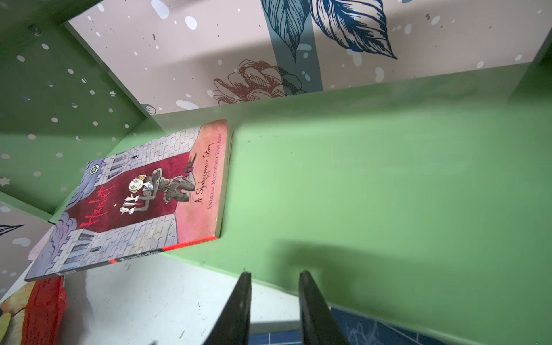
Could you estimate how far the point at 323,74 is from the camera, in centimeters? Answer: 41.4 centimeters.
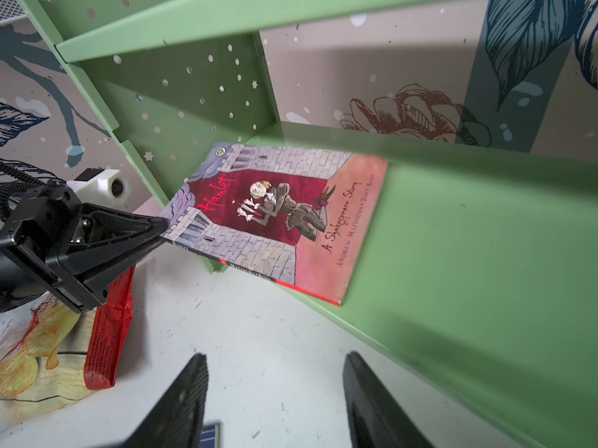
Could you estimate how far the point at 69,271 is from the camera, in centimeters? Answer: 18.4 centimeters.
